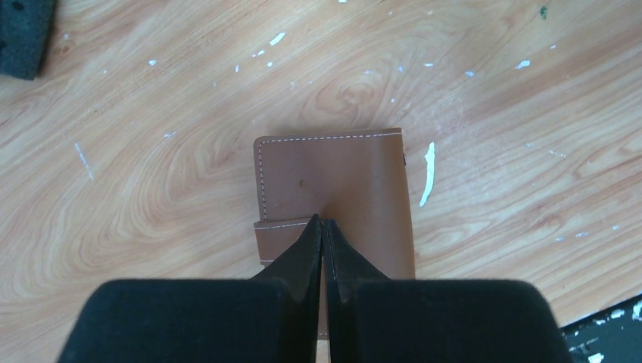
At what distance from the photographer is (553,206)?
0.170 m

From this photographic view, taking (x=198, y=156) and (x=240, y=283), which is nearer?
(x=240, y=283)

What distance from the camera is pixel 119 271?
196 mm

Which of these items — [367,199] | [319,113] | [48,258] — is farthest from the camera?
[48,258]

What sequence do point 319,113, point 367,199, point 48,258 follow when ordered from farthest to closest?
1. point 48,258
2. point 319,113
3. point 367,199

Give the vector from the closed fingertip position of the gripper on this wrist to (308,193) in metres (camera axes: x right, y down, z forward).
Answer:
(-0.008, -0.014, 0.005)

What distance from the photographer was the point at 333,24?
16.7 centimetres

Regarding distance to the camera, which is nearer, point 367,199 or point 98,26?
point 367,199

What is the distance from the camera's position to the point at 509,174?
0.169 meters

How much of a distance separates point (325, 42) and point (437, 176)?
91mm

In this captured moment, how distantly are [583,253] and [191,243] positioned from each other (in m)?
0.216

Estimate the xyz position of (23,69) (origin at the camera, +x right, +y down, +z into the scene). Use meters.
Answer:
(-0.158, -0.060, 0.168)

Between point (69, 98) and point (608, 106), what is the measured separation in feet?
0.945

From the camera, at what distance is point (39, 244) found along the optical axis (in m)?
0.198

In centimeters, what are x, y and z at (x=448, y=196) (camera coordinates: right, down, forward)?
(6.5, 0.6, 17.4)

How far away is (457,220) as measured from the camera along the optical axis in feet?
0.574

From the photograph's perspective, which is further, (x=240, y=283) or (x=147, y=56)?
(x=147, y=56)

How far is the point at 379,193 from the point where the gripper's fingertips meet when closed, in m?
0.029

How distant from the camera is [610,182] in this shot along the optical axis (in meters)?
0.166

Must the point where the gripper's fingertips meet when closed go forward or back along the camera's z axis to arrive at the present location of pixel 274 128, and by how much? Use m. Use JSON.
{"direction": "forward", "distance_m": 0.027}

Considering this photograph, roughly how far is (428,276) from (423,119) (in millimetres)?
86

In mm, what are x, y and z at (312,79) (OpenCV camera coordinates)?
(-8, -56, 171)

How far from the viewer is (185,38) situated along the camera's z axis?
6.85 inches

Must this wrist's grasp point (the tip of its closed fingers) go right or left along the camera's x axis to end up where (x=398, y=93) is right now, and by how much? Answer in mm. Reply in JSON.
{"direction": "right", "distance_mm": 38}

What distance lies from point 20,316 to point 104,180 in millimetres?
109

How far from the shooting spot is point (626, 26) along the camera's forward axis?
6.14 inches

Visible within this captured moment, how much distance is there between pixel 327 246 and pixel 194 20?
143mm
